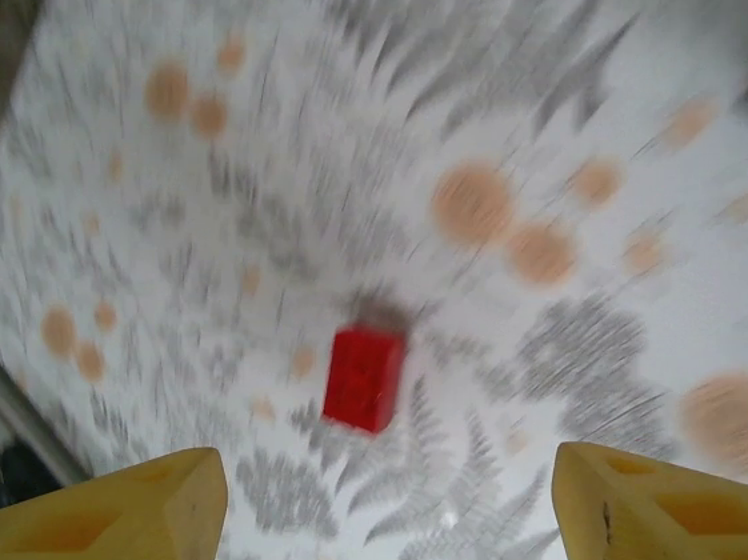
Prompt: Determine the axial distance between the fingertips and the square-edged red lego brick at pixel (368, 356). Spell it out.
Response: one hundred forty-five millimetres

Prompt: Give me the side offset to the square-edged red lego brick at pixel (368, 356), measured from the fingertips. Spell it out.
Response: seven millimetres left

